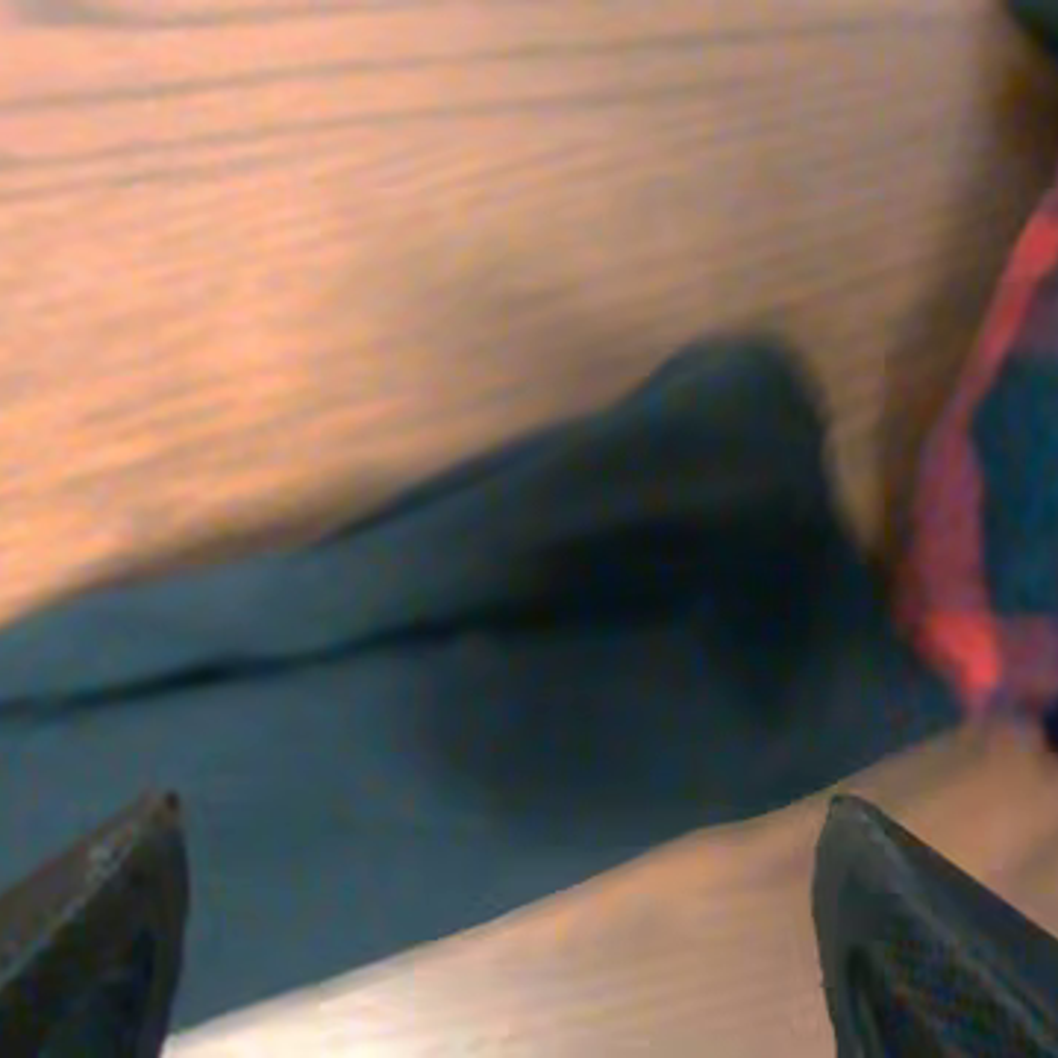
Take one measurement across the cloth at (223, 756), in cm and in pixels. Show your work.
Physical size ≈ 9.0 cm
Edge pixels: (164, 580), (299, 984)
Size in the image = √((299 − 164)² + (984 − 580)²) = 426 px
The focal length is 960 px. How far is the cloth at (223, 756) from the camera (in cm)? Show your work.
Distance from the camera = focal length × physical size / size in the image = 960 × 9.0 / 426 = 20.3 cm
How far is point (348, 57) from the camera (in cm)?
24.9
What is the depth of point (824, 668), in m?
0.195
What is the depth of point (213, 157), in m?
0.244
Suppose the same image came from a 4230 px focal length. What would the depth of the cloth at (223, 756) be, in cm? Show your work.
Distance from the camera = focal length × physical size / size in the image = 4230 × 9.0 / 426 = 89.4 cm
